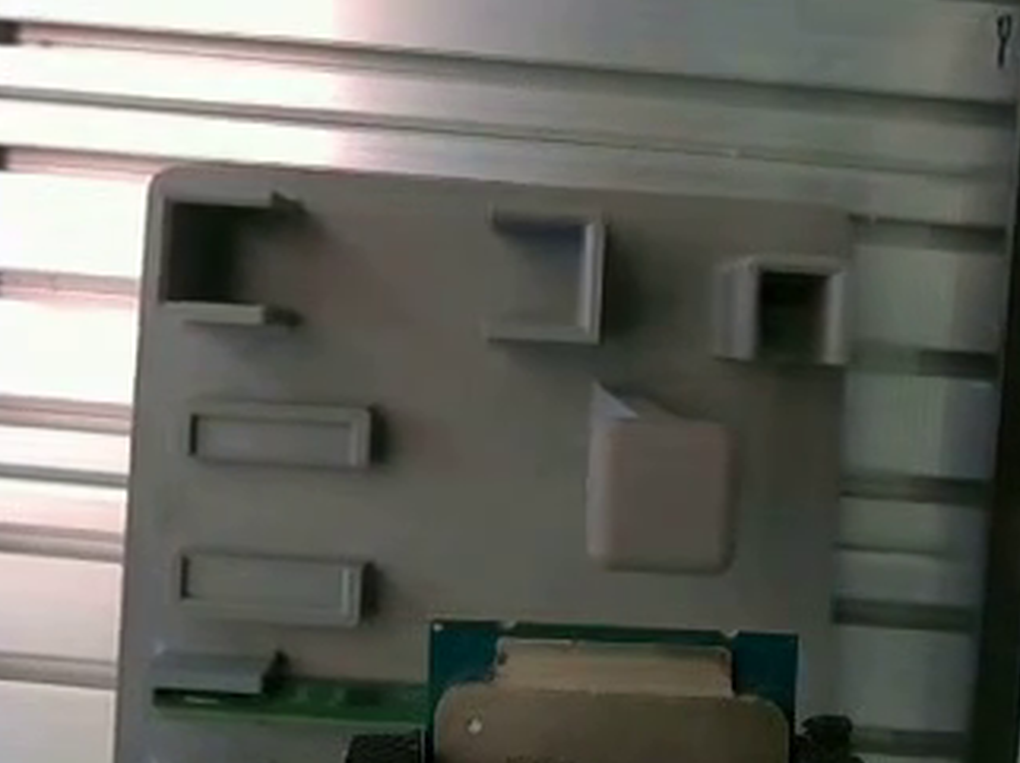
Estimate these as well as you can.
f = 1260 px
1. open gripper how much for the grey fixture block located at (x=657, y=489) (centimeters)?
2.7cm
